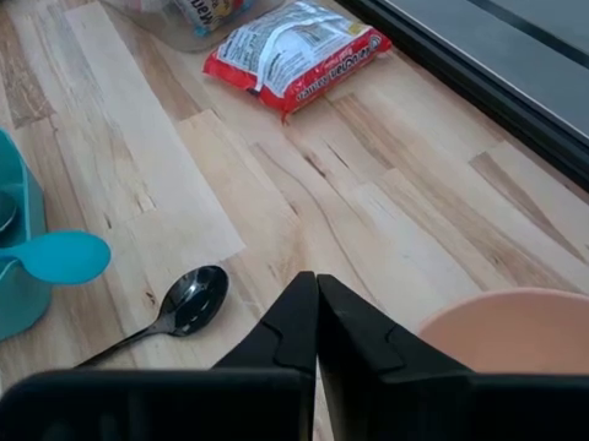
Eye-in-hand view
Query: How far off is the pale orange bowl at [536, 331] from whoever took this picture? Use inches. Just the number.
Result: 7
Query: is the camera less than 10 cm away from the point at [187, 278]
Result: No.
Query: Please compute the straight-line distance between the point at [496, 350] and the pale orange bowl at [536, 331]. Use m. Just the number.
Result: 0.02
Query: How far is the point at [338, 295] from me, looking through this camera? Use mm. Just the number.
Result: 88
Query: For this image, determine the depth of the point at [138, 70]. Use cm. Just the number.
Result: 40
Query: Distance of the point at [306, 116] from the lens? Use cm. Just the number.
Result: 35
